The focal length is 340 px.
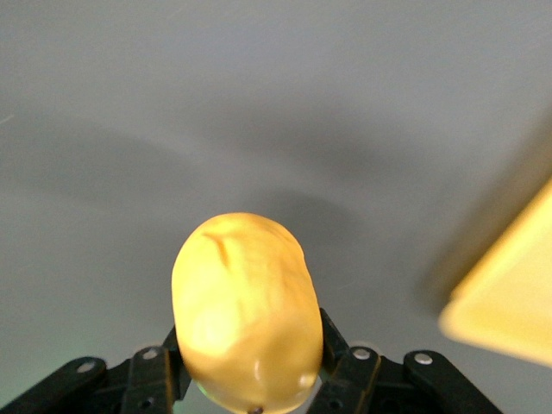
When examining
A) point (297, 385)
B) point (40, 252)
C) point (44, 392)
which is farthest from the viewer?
point (40, 252)

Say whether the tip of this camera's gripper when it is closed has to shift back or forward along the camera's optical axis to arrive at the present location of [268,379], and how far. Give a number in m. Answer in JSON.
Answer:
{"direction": "back", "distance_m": 0.050}

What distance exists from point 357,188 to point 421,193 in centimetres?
5.2

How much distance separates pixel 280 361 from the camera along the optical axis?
0.379ft

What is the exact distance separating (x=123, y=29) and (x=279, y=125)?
116 mm

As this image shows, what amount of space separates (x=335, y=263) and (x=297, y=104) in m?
0.148

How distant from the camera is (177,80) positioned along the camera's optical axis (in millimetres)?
225

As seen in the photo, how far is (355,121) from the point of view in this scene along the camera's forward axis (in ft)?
0.784

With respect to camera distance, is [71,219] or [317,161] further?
[71,219]

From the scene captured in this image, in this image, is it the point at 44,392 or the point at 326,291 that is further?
the point at 326,291

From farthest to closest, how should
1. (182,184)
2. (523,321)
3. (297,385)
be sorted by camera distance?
(523,321) → (182,184) → (297,385)

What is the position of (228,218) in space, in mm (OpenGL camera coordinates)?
(-22, -3, -147)

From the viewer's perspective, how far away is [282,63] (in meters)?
0.219

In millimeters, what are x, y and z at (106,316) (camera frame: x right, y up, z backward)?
(-178, -109, -343)

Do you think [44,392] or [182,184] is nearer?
[44,392]

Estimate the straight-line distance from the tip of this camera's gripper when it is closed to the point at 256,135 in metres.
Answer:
0.142

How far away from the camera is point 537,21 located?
207 mm

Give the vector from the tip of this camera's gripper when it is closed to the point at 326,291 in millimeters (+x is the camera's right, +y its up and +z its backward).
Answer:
(57, -17, -161)

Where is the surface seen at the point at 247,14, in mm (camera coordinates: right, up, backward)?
(-19, 121, -205)

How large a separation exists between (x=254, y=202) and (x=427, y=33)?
0.552 ft

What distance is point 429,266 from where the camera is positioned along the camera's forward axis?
30.8 cm

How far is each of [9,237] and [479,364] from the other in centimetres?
50.3

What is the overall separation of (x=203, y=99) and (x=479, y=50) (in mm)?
186

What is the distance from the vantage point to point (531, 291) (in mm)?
319

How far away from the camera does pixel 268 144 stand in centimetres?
24.9

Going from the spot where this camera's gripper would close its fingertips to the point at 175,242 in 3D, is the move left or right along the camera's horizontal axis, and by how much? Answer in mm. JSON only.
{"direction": "left", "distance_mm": 81}

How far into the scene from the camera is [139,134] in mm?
245
